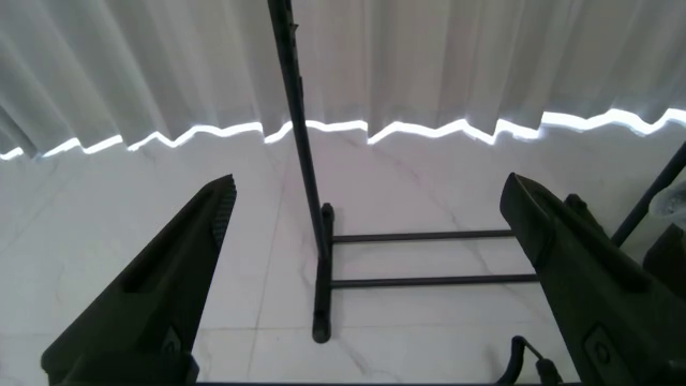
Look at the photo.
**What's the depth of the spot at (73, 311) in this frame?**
853 millimetres

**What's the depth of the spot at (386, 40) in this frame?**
1121 millimetres

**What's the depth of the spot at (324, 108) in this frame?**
1283 millimetres

